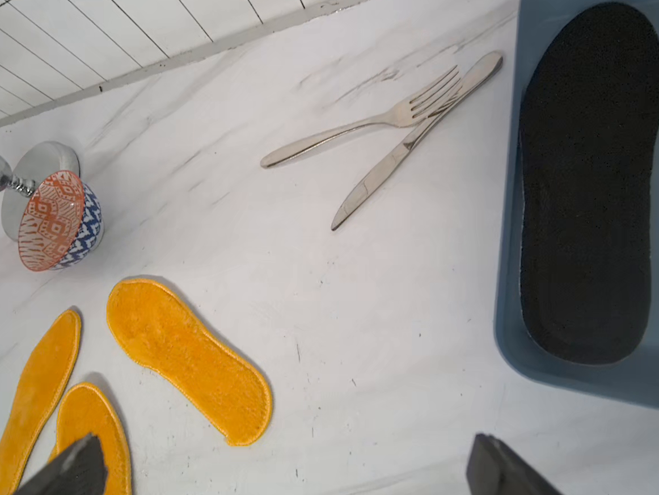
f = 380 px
**In the camera image, does the orange insole at (157, 328) fail to be on the gripper's left?
A) yes
B) no**
B

**Gripper yanks the black insole at (595, 91) sideways, camera view: which way does it go, right or left?
A) left
B) right**
A

**If the image is rotated 180 degrees, which side of the black insole at (595, 91) does the orange insole at (157, 328) end up on: right or left?
A) left
B) right**
B

**If both were the same real size, which would look bigger in the photo: the orange insole at (157, 328) or the black insole at (595, 91)?
A) the orange insole
B) the black insole**
B

